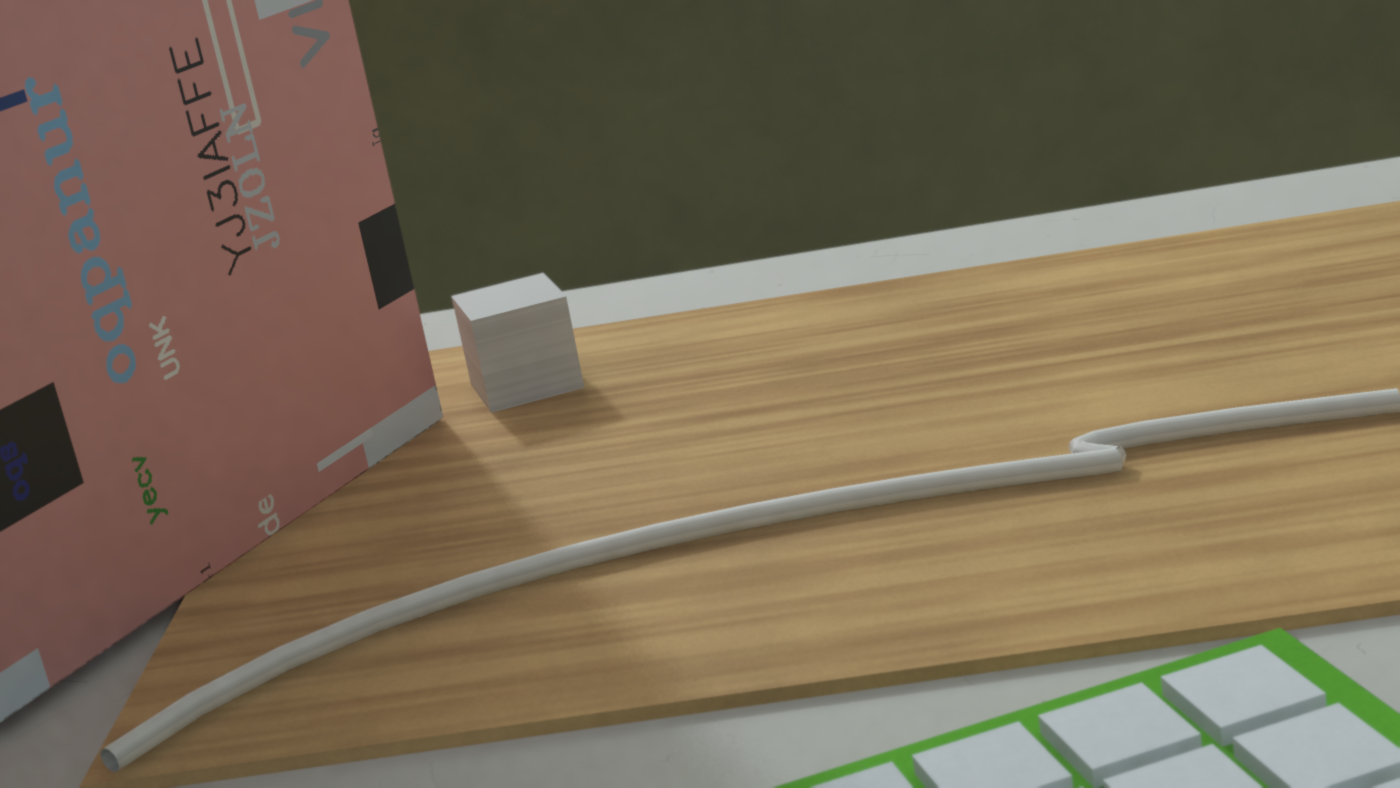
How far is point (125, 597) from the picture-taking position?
38.5 centimetres

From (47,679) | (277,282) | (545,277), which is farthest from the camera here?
(545,277)

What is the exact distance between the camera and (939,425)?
0.42 metres

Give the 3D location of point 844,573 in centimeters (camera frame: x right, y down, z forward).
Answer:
(2.6, 3.2, 36.1)

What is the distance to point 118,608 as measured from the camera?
0.38 meters

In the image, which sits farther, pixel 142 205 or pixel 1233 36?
pixel 1233 36

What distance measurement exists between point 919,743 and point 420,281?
66.4cm

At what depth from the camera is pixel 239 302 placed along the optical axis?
409 mm

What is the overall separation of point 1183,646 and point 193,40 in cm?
22.1

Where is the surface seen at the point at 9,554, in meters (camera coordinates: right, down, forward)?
(-0.124, 0.029, 0.361)

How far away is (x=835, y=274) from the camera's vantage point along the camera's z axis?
1.746ft

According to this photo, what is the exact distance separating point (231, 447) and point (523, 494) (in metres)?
0.06

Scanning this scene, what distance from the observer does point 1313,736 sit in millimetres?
262

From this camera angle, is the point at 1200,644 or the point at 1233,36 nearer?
the point at 1200,644

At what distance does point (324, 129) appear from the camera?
0.43 m

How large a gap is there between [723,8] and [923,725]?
0.60m

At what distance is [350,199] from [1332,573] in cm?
22.2

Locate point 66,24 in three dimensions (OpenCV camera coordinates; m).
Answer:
(-0.116, -0.068, 0.368)

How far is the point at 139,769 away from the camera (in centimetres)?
33.6

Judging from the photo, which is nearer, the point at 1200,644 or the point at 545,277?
the point at 1200,644

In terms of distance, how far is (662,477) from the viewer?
41.6 cm

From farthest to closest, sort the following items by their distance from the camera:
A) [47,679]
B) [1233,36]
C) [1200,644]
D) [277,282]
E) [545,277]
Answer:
[1233,36], [545,277], [277,282], [47,679], [1200,644]

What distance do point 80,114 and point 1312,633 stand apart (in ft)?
0.78
